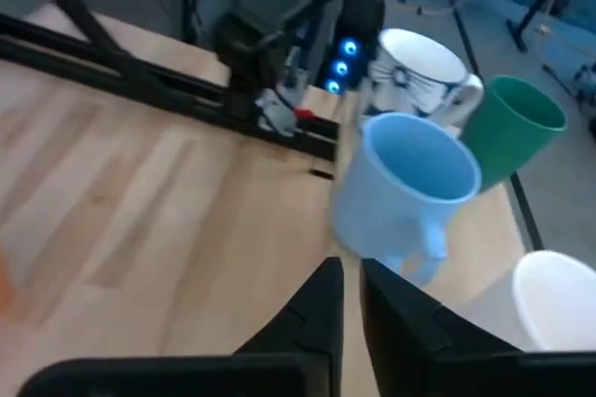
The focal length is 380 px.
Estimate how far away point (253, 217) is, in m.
0.477
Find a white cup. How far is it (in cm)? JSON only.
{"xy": [552, 308], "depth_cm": 23.6}
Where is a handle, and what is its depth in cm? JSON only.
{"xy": [471, 91], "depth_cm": 34.0}
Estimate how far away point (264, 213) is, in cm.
48.8
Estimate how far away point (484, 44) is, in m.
3.597
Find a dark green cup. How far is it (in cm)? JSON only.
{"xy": [518, 120], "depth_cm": 32.4}
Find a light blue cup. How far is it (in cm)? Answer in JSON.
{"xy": [399, 234], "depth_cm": 25.5}
